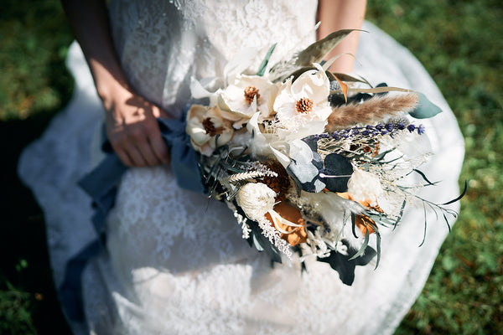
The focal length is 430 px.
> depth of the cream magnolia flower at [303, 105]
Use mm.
484
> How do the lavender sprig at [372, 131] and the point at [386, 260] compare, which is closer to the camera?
lavender sprig at [372, 131]
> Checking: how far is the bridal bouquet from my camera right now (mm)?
462
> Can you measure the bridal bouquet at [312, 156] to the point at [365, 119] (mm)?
72
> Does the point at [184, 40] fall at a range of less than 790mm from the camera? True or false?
True
